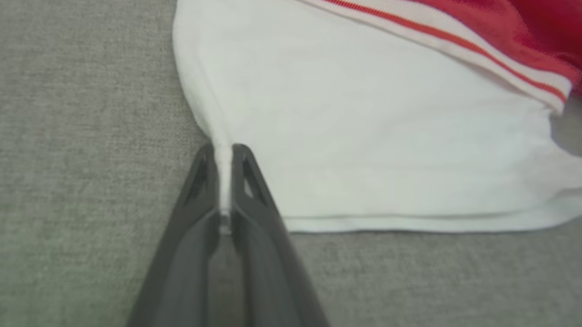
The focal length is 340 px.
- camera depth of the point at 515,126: 131 mm
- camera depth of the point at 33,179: 83 mm
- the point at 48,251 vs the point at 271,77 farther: the point at 271,77
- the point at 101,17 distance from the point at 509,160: 157 mm
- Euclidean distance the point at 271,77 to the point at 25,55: 88 mm
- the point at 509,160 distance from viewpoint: 124 mm
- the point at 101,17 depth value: 118 mm
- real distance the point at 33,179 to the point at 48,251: 21 mm
